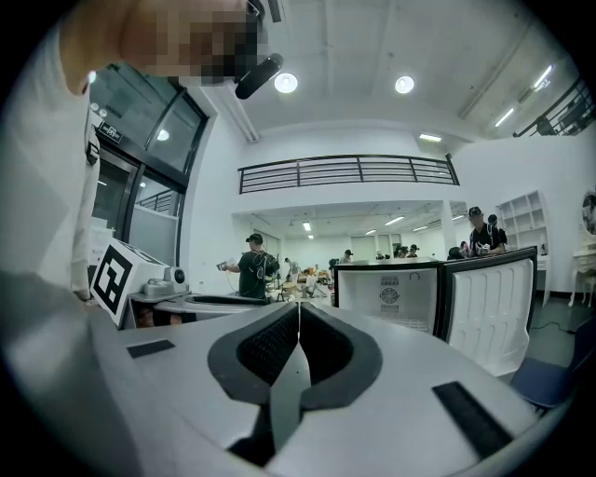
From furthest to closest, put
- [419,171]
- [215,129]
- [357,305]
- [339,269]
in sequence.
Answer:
[419,171]
[215,129]
[357,305]
[339,269]

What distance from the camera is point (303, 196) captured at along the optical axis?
3.033 meters

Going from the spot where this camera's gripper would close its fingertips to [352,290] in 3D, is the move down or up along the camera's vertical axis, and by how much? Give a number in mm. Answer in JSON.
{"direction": "down", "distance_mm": 228}

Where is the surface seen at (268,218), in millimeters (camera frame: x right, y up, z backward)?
(-977, 547, -4374)

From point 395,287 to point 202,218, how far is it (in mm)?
2921

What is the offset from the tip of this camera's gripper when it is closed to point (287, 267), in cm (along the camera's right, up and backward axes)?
(-44.9, -113.5, -502.4)

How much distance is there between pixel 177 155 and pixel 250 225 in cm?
269.8

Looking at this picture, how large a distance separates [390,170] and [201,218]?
13.918ft

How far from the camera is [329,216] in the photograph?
410.0 centimetres

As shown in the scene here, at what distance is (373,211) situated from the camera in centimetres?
351.8

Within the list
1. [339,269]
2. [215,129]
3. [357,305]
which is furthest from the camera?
[215,129]

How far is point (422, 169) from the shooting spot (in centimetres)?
271.0

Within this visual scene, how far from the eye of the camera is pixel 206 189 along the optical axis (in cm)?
238.5

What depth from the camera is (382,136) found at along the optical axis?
3013mm

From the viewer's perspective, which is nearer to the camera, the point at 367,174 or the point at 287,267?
the point at 367,174

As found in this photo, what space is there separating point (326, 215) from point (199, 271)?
3.370 metres

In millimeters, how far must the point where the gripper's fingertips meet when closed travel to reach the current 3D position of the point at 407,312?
754

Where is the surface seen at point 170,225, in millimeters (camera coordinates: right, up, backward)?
(-2311, 177, -2014)

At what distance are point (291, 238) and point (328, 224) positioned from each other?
1446 mm

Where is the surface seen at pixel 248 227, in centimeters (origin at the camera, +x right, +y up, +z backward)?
(-153.5, 23.9, -406.5)

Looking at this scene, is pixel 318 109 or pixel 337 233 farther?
pixel 337 233

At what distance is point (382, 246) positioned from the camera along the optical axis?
4741 mm

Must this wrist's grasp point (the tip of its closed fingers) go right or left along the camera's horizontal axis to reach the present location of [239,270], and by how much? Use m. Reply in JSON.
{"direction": "left", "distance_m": 0.904}

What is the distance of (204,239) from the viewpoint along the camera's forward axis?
7.774 feet

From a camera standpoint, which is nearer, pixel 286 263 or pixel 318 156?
pixel 318 156

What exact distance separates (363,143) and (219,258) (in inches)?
174.61

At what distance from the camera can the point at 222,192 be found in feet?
9.398
